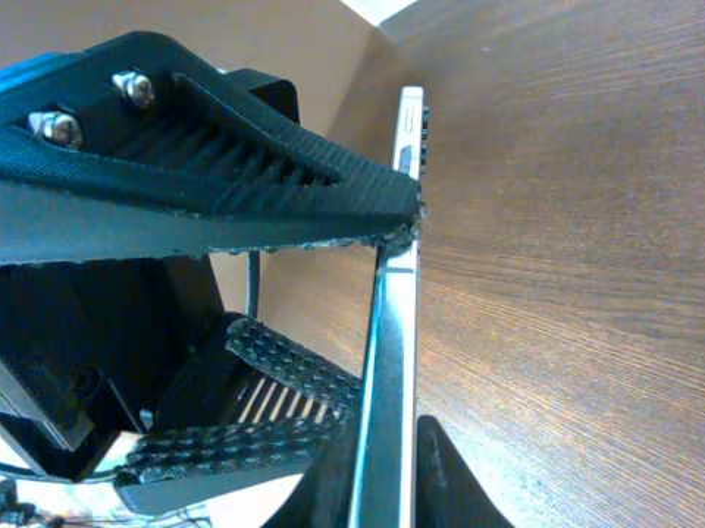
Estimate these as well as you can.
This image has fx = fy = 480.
Question: which is nearer, the spot at pixel (x=481, y=481) or the spot at pixel (x=44, y=185)
a. the spot at pixel (x=481, y=481)
b. the spot at pixel (x=44, y=185)
Answer: b.

Question: Find the distance between the spot at pixel (x=312, y=480) and the camera.
a. 142 mm
b. 66 mm
c. 31 mm
Answer: b.

Question: Tell me the distance from the camera to the spot at pixel (x=295, y=330).
a. 316 mm
b. 634 mm
Answer: b.

